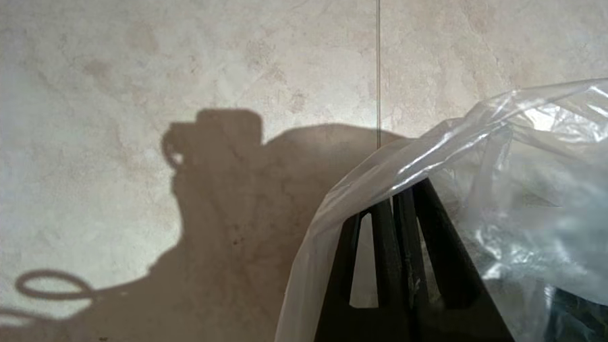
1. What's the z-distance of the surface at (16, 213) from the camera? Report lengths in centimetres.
About 37.4 centimetres.
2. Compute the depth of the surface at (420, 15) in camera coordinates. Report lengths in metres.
About 0.423 metres.
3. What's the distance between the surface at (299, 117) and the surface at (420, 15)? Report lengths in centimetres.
About 15.4 centimetres.
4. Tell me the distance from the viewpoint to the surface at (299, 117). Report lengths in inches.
About 15.9 inches.
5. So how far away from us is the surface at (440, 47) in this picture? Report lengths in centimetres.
About 42.2 centimetres.
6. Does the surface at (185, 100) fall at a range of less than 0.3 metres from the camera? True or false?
False.
